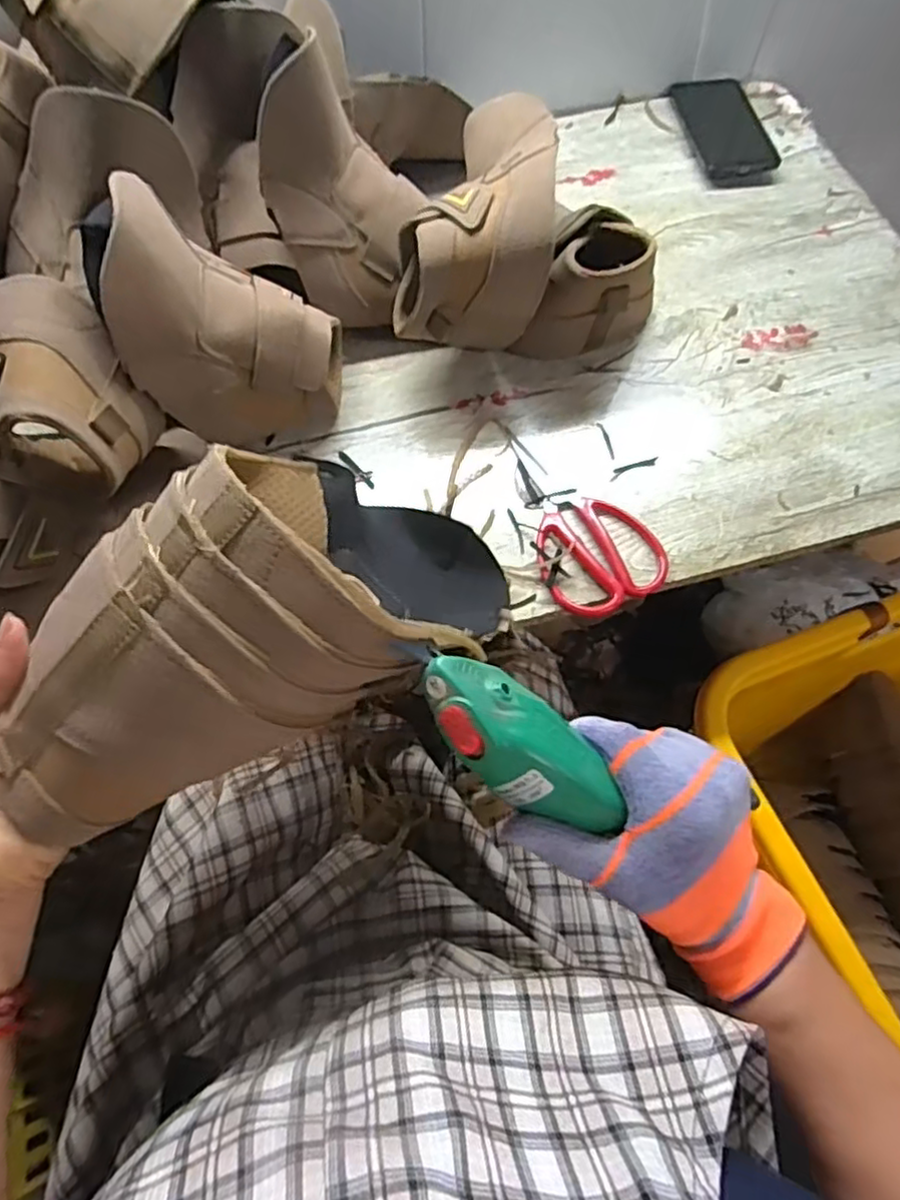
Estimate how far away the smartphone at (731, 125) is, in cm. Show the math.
Opposite edges: (702, 80), (751, 179)
Real span across the view ≈ 12.5 cm
Span in the image = √((751 - 702)² + (179 - 80)²) = 110 px
Focal length ≈ 700 px
Depth = focal length × real span / span in the image = 700 × 12.5 / 110 = 79.5 cm
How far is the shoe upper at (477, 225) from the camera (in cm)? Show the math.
Opposite edges: (501, 95), (478, 351)
Real span across the view ≈ 21.4 cm
Span in the image = √((501 - 478)² + (351 - 95)²) = 257 px
Depth = focal length × real span / span in the image = 700 × 21.4 / 257 = 58.3 cm
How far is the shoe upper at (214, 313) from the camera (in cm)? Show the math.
Opposite edges: (102, 259), (333, 427)
Real span across the view ≈ 21.7 cm
Span in the image = √((333 - 102)² + (427 - 259)²) = 286 px
Depth = focal length × real span / span in the image = 700 × 21.7 / 286 = 53.1 cm
